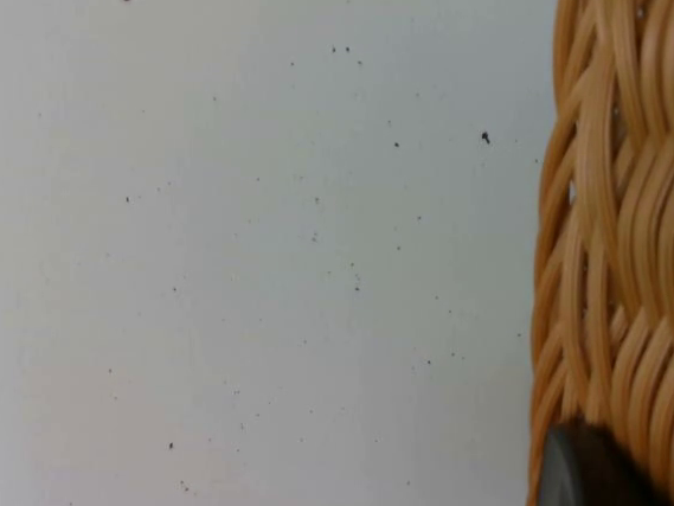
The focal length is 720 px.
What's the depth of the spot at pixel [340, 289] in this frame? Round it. Approximately 22 cm.
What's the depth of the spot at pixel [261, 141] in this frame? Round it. Approximately 21 cm.
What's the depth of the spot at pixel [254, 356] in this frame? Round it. Approximately 22 cm.
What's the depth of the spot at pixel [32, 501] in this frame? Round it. Approximately 20 cm.
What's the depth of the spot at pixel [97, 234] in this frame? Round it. Approximately 20 cm.
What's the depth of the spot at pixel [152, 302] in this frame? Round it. Approximately 20 cm.
